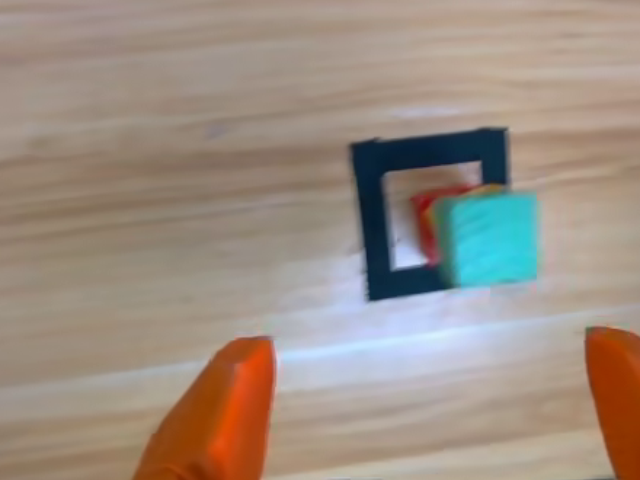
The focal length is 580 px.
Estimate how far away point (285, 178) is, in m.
0.357
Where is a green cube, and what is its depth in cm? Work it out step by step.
Pixel: (486, 233)
Endpoints: (439, 244), (537, 235)
Apparent span = √((537 − 439)² + (244 − 235)²) = 98 px
Actual span ≈ 5.3 cm
Distance from the camera = focal length × actual span ÷ apparent span = 580 × 5.3 ÷ 98 = 31.4 cm
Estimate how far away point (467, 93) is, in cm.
35.7
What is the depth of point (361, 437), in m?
0.408
